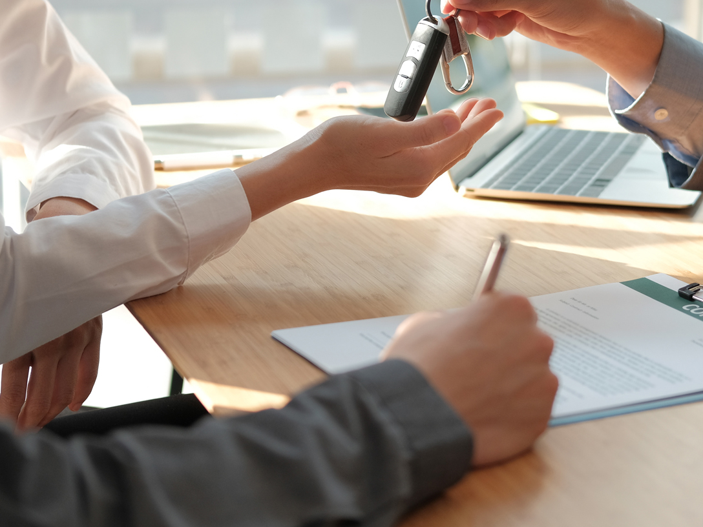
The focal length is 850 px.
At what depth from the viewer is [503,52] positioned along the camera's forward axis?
133cm

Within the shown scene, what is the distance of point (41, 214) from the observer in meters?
0.85

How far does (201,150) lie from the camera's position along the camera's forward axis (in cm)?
122

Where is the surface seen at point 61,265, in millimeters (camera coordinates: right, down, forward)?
(-240, 2, 728)

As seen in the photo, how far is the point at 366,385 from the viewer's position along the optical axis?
1.51ft

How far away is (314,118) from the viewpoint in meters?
1.37

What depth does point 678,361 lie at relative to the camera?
575mm

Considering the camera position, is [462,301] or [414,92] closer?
[462,301]

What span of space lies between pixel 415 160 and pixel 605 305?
0.23 m

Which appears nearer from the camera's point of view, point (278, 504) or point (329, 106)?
point (278, 504)

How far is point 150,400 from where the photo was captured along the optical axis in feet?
3.33

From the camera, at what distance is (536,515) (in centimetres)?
43

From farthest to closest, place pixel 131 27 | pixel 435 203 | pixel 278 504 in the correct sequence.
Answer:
1. pixel 131 27
2. pixel 435 203
3. pixel 278 504

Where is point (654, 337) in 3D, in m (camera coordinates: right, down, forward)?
(0.22, 0.05, 0.61)

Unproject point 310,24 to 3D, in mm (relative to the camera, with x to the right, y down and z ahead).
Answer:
(-191, -1129, 4046)

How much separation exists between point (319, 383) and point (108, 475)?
12cm

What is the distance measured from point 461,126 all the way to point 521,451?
0.41 meters

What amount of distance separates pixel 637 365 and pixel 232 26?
12.1 feet

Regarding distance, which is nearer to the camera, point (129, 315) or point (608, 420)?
point (608, 420)

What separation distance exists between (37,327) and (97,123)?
381mm

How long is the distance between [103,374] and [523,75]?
2.61 metres

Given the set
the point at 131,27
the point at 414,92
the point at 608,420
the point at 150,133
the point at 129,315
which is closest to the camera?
the point at 608,420

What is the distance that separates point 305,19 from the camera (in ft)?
13.2
